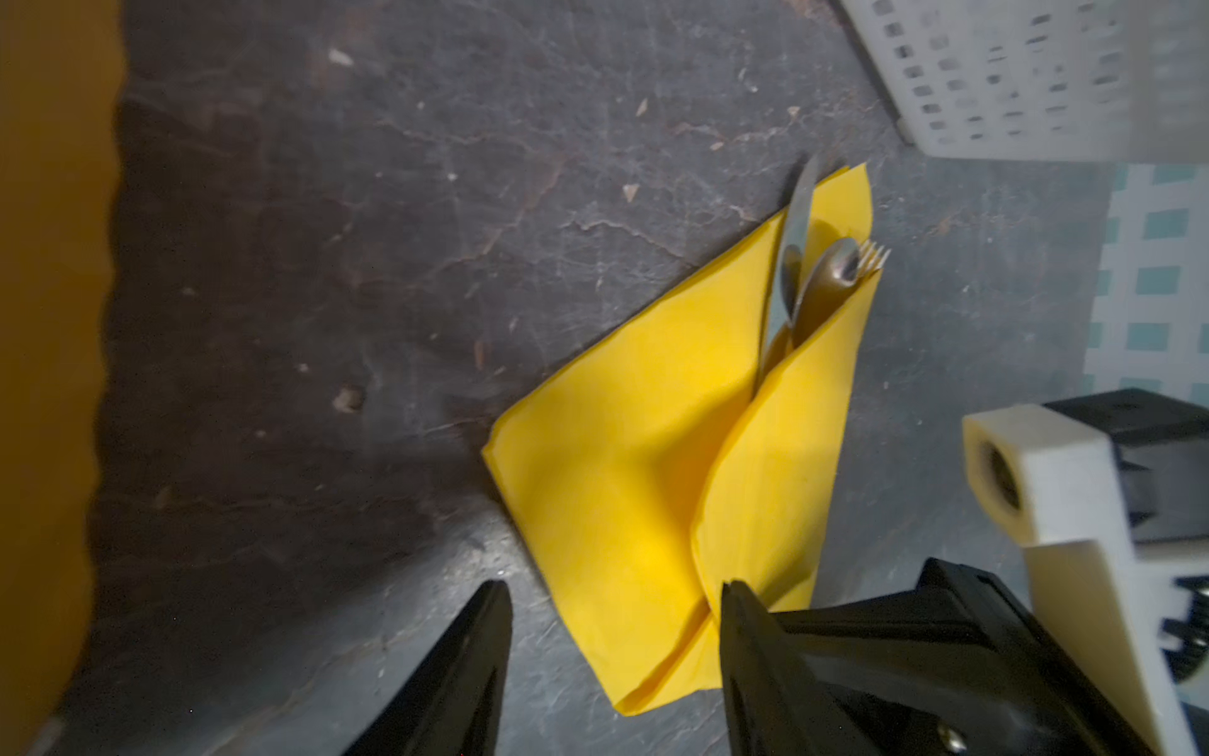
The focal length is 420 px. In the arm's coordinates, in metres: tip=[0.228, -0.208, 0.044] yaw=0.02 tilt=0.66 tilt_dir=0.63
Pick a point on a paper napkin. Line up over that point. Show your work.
Paper napkin: at (622, 498)
Where the gripper would land: (544, 542)
Gap right in the image ≈ 0.027 m
Gap up in the image ≈ 0.006 m
Image right, in the arm's axes = (cos(yaw), sin(yaw)) = (cos(0.02), sin(0.02)) = (1.000, 0.020)
Image up, in the arm's axes = (-sin(yaw), cos(yaw)) = (-0.020, 1.000)
Move = gap right × image right + gap up × image up = 0.027 × (1.000, 0.020) + 0.006 × (-0.020, 1.000) = (0.027, 0.007) m
New position = tip + move = (0.228, -0.208) + (0.027, 0.007) = (0.255, -0.201) m
Length of the move = √(0.027² + 0.007²) = 0.028 m
Already lined up (within 0.02 m)? 0.028 ≥ 0.02, so no
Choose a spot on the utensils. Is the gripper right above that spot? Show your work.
Utensils: at (840, 261)
Where the gripper would land: (544, 542)
Gap right in the image ≈ 0.130 m
Gap up in the image ≈ 0.081 m
Image right, in the arm's axes = (cos(yaw), sin(yaw)) = (cos(0.02), sin(0.02)) = (1.000, 0.020)
Image up, in the arm's axes = (-sin(yaw), cos(yaw)) = (-0.020, 1.000)
Move = gap right × image right + gap up × image up = 0.130 × (1.000, 0.020) + 0.081 × (-0.020, 1.000) = (0.128, 0.084) m
New position = tip + move = (0.228, -0.208) + (0.128, 0.084) = (0.356, -0.124) m
Length of the move = √(0.128² + 0.084²) = 0.153 m
Lined up (within 0.02 m)? 0.153 ≥ 0.02, so no
